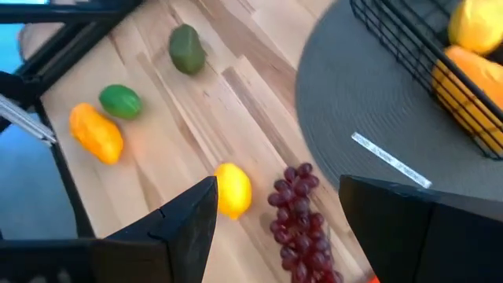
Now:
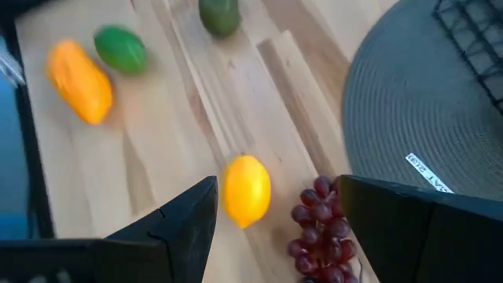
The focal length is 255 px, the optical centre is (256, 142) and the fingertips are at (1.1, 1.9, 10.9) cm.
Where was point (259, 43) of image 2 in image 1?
[223, 71]
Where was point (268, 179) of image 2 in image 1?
[247, 178]
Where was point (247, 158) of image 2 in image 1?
[227, 165]
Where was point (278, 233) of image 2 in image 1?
[264, 217]
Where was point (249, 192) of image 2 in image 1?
[232, 190]
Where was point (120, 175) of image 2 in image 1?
[140, 198]
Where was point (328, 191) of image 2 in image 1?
[294, 177]
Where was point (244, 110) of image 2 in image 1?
[221, 127]
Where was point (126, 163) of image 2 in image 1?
[142, 188]
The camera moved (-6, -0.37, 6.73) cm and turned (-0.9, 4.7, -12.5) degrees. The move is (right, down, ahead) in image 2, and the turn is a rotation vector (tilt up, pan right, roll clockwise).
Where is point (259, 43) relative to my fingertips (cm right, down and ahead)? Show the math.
Match in image 1: (223, 71)
Lens distortion: small
Corrected for the turn = (223, 71) rotated by (0.9, -4.7, 12.5) degrees = (218, 58)
Shift in x = 218 - 259 = -41 px
Pixels from centre = 218 - 256 = -38 px
Depth = (focal length * move right - pixels from centre * move ahead) / shift = (255 * (-6) - (-38) * 6.73) / (-41) = (-1530 - (-255.74)) / (-41) = -1274.26 / (-41) = 31.1 cm
Right of the camera = (x - centre x) * depth / focal length = (259 - 256) * 31.1 / 255 = 0.4 cm
Down from the camera = (y - centre y) * depth / focal length = (43 - 142) * 31.1 / 255 = -12.1 cm
From the fingertips = (right, down, depth) - fingertips = (0.4, -12.1, 31.1) - (1.1, 1.9, 10.9) = (-0.7, -14.0, 20.2) cm
Between the fingers? no
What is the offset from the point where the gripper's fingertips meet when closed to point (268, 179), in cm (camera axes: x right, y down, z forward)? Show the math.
Match in image 1: (247, 178)
Lens distortion: small
Corrected for the turn = (247, 178) rotated by (0.9, -4.7, 12.5) degrees = (219, 169)
Shift in x = 219 - 268 = -49 px
Pixels from centre = 219 - 256 = -37 px
Depth = (focal length * move right - pixels from centre * move ahead) / shift = (255 * (-6) - (-37) * 6.73) / (-49) = (-1530 - (-249.01)) / (-49) = -1280.99 / (-49) = 26.1 cm
Right of the camera = (x - centre x) * depth / focal length = (268 - 256) * 26.1 / 255 = 1.2 cm
Down from the camera = (y - centre y) * depth / focal length = (179 - 142) * 26.1 / 255 = 3.8 cm
From the fingertips = (right, down, depth) - fingertips = (1.2, 3.8, 26.1) - (1.1, 1.9, 10.9) = (0.1, 1.9, 15.2) cm
Between the fingers? no
